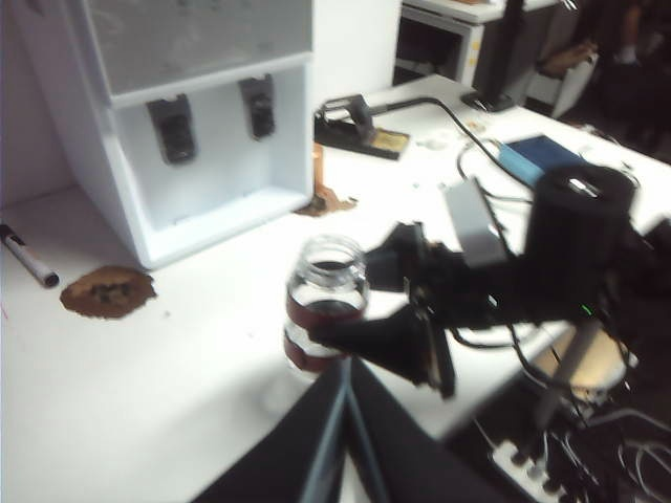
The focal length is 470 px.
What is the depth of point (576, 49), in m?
2.388
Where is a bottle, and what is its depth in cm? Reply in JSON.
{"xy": [327, 285], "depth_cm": 33.1}
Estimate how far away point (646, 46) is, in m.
2.472
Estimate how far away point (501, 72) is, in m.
0.930
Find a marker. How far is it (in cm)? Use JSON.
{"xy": [15, 243], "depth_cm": 61.3}
